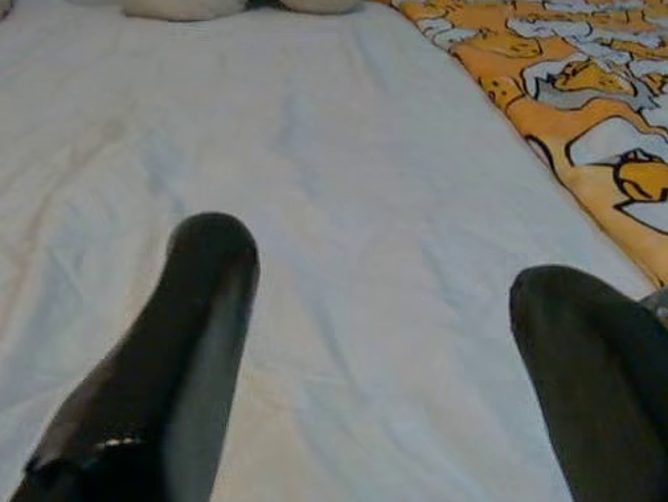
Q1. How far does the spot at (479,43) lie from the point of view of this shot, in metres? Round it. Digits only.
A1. 0.85

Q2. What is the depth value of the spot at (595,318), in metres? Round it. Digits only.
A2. 0.08

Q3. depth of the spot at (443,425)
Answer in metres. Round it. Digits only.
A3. 0.28

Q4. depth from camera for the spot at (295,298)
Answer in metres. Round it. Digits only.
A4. 0.36

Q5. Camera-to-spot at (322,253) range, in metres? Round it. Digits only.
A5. 0.40

